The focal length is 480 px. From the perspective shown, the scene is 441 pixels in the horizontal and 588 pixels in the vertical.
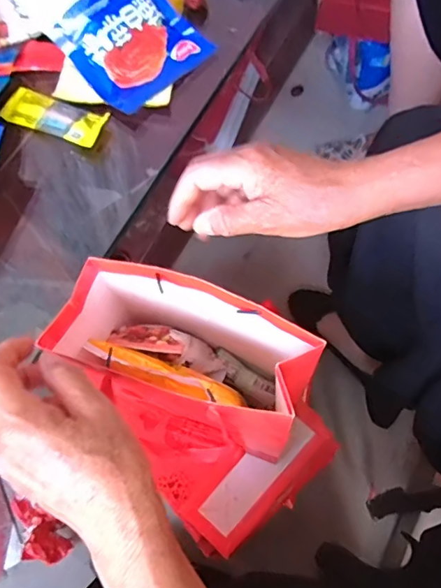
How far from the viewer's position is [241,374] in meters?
0.485

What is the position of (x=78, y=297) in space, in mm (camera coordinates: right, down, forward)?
(-107, 4, 368)

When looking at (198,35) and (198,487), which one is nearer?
(198,35)

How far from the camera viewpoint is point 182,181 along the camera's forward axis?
0.360 metres

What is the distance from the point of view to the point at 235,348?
18.21 inches

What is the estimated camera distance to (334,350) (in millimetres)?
793

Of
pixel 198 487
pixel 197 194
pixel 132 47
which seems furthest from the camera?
pixel 198 487

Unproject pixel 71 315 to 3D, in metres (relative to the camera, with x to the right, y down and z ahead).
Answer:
(-0.111, 0.018, 0.362)

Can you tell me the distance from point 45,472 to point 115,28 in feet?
1.273

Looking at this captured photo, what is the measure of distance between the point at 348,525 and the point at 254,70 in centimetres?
75.9

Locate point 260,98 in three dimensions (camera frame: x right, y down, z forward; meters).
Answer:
(0.072, -0.336, 0.869)

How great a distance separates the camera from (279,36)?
1102 millimetres

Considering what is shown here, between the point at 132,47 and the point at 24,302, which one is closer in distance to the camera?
the point at 132,47

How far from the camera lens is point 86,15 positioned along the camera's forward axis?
45.0 cm

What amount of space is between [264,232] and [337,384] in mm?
495

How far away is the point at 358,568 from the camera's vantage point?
52.9cm

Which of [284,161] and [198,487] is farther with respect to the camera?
[198,487]

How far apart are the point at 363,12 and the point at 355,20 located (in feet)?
0.067

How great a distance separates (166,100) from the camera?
0.452m

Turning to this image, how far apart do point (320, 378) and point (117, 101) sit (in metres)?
0.514

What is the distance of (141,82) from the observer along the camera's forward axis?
18.46 inches

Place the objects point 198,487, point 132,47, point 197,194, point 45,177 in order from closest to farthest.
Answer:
point 197,194
point 132,47
point 198,487
point 45,177
